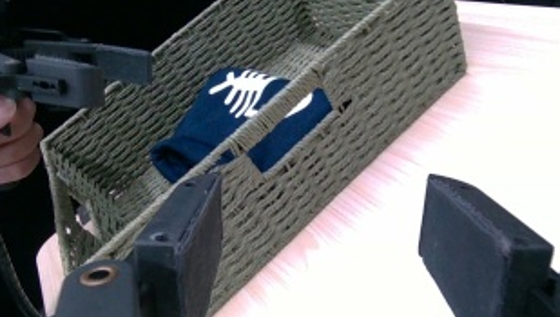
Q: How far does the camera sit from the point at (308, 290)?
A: Looks like 31.1 cm.
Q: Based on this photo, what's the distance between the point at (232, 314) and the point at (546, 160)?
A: Looks like 27.7 cm.
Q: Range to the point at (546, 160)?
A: Depth: 29.5 cm.
